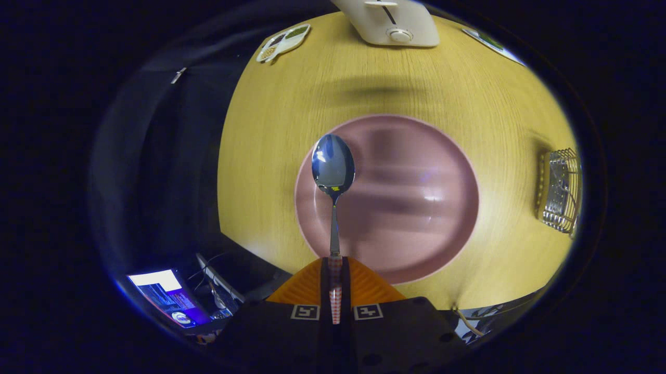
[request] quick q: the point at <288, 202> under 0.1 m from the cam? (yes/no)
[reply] No
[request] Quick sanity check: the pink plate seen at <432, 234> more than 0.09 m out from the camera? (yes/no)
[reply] Yes
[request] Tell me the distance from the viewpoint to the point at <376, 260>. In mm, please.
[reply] 193 mm
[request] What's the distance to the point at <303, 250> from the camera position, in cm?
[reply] 25.1 cm
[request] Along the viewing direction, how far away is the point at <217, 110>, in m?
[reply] 0.546 m
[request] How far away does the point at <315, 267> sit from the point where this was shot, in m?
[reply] 0.117 m
